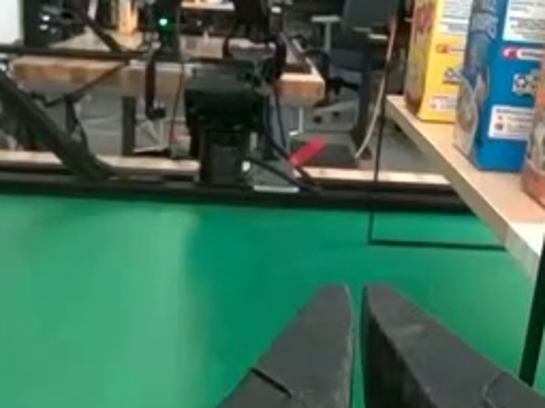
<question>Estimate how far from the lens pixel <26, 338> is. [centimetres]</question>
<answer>It's roughly 47.2 centimetres from the lens.</answer>
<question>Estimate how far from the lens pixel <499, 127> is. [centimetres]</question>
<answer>Close to 49.4 centimetres.</answer>
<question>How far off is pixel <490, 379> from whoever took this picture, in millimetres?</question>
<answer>It's roughly 73 millimetres from the lens.</answer>
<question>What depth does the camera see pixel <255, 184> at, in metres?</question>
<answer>0.764 metres or so.</answer>
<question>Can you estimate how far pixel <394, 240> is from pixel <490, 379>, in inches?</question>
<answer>They're about 23.5 inches apart.</answer>
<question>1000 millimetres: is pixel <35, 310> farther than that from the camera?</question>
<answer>no</answer>
